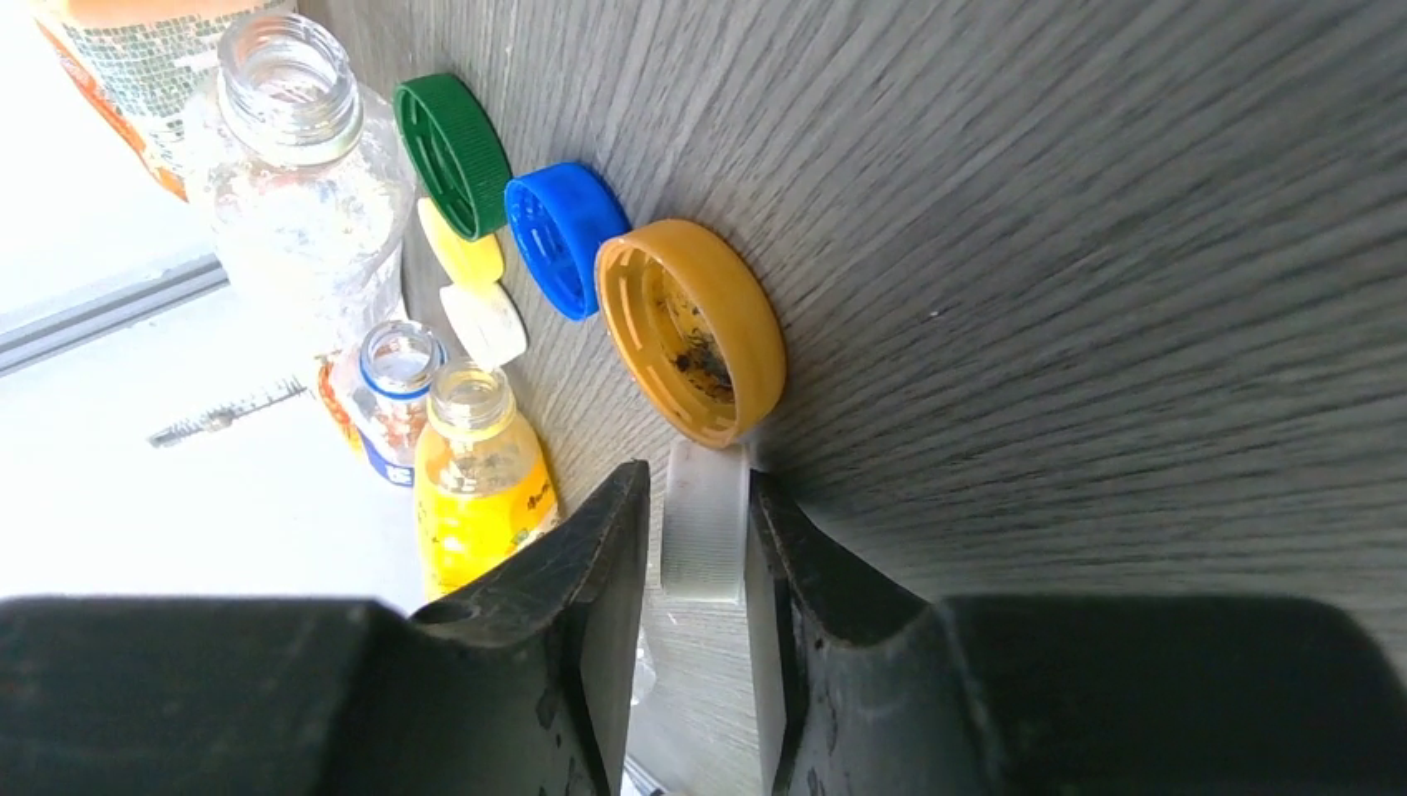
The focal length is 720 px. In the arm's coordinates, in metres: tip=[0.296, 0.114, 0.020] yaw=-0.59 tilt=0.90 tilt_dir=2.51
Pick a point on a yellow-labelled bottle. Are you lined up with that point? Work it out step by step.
Yellow-labelled bottle: pixel (485, 496)
Spot straight below the gripper: (735, 453)
Error right in the picture ≈ -0.104 m
Error up in the picture ≈ -0.109 m
Picture right, in the arm's axes = (cos(yaw), sin(yaw)) = (cos(-0.59), sin(-0.59)) = (0.831, -0.556)
Picture up, in the arm's axes = (-sin(yaw), cos(yaw)) = (0.556, 0.831)
Move = error right * picture right + error up * picture up = -0.104 * (0.831, -0.556) + (-0.109) * (0.556, 0.831) = (-0.147, -0.033) m
Target = tip + move = (0.296, 0.114) + (-0.147, -0.033) = (0.149, 0.081) m
Length of the move = sqrt((-0.147)^2 + (-0.033)^2) = 0.151 m
Lined up (within 0.02 m)? 0.151 >= 0.02, so no
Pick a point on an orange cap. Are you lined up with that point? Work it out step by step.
Orange cap: pixel (735, 360)
Spot straight below the gripper: (735, 453)
Error right in the picture ≈ 0.010 m
Error up in the picture ≈ 0.044 m
Picture right, in the arm's axes = (cos(yaw), sin(yaw)) = (cos(-0.59), sin(-0.59)) = (0.831, -0.556)
Picture up, in the arm's axes = (-sin(yaw), cos(yaw)) = (0.556, 0.831)
Move = error right * picture right + error up * picture up = 0.010 * (0.831, -0.556) + 0.044 * (0.556, 0.831) = (0.033, 0.031) m
Target = tip + move = (0.296, 0.114) + (0.033, 0.031) = (0.329, 0.145) m
Length of the move = sqrt(0.033^2 + 0.031^2) = 0.045 m
Lined up (within 0.02 m)? 0.045 >= 0.02, so no
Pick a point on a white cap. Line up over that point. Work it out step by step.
White cap: pixel (481, 310)
Spot straight below the gripper: (735, 453)
Error right in the picture ≈ -0.106 m
Error up in the picture ≈ -0.027 m (measured parallel to the ground, though from here the point appears above the landing spot)
Picture right, in the arm's axes = (cos(yaw), sin(yaw)) = (cos(-0.59), sin(-0.59)) = (0.831, -0.556)
Picture up, in the arm's axes = (-sin(yaw), cos(yaw)) = (0.556, 0.831)
Move = error right * picture right + error up * picture up = -0.106 * (0.831, -0.556) + (-0.027) * (0.556, 0.831) = (-0.103, 0.036) m
Target = tip + move = (0.296, 0.114) + (-0.103, 0.036) = (0.193, 0.150) m
Length of the move = sqrt((-0.103)^2 + 0.036^2) = 0.109 m
Lined up before the move (within 0.02 m)? 0.109 >= 0.02, so no
